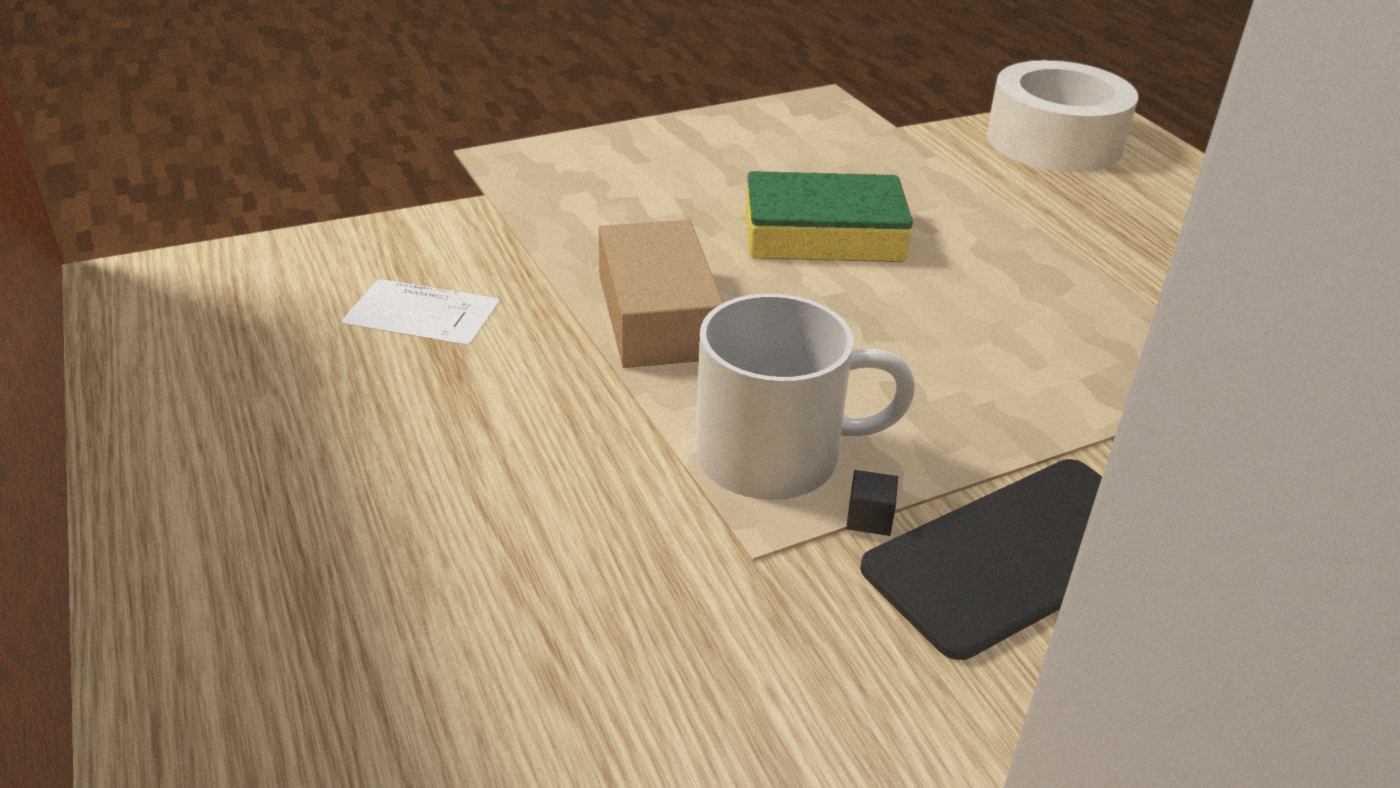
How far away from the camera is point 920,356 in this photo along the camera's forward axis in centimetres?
73.4

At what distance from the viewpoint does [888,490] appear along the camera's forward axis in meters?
0.599

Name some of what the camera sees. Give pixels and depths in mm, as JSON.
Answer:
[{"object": "block", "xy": [872, 502], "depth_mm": 593}]

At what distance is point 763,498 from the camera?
624mm

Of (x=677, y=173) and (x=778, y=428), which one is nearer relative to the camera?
(x=778, y=428)

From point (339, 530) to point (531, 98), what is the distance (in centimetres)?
210.0

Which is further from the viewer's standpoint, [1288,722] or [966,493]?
[966,493]

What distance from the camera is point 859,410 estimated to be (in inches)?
27.09

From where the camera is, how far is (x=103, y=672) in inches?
20.61

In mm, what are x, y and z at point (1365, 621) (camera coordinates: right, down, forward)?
(130, 45, 232)

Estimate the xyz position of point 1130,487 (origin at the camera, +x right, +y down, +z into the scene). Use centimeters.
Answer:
(10.6, 2.3, 29.1)

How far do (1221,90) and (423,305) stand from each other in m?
2.491

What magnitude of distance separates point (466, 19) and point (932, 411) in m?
2.531

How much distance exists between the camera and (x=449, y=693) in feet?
1.709

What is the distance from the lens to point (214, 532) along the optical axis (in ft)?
1.951

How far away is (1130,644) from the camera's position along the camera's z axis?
304 mm

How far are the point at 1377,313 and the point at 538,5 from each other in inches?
119.05

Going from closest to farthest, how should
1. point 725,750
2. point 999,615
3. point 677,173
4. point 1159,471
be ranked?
point 1159,471, point 725,750, point 999,615, point 677,173
